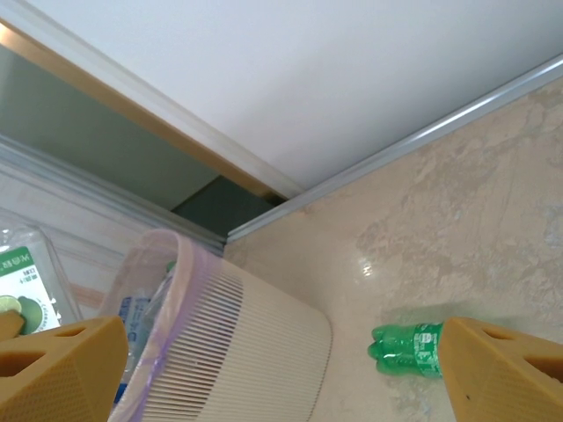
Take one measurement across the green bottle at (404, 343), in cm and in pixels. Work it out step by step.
Real size ≈ 5.6 cm
Endpoints: (404, 374), (405, 327)
Size in pixels = √((405 - 404)² + (374 - 327)²) = 47 px
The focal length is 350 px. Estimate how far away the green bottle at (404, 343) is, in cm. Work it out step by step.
Depth = focal length · real size / size in pixels = 350 · 5.6 / 47 = 41.7 cm
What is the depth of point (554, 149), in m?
0.44
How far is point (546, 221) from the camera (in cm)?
40.8
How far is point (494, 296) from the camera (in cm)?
41.5
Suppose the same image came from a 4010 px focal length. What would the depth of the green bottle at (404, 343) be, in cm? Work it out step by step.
Depth = focal length · real size / size in pixels = 4010 · 5.6 / 47 = 477.8 cm
